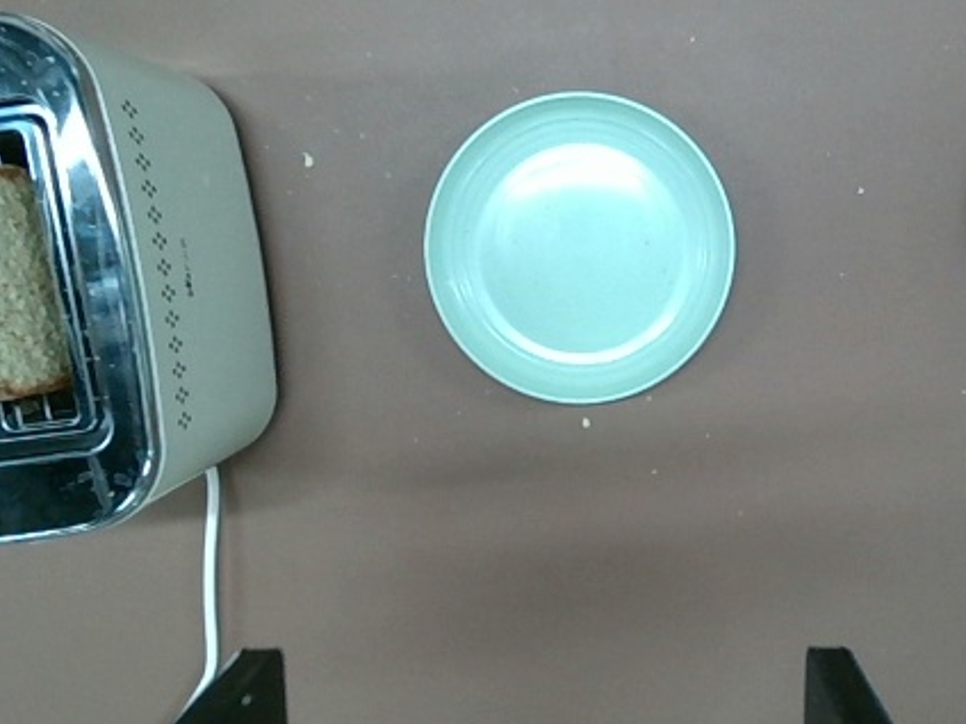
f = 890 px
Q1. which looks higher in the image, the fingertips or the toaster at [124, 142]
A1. The toaster at [124, 142]

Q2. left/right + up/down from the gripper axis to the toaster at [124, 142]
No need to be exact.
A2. Left: 0.22 m and up: 0.13 m

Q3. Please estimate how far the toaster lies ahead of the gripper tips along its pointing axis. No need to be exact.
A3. About 0.27 m

